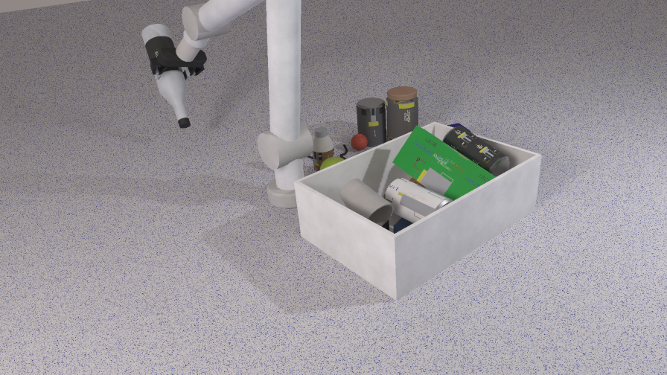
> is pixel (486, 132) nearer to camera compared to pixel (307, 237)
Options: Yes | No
No
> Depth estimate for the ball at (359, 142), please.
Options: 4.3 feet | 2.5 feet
4.3 feet
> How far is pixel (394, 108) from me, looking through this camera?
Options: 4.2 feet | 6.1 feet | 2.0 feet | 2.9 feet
4.2 feet
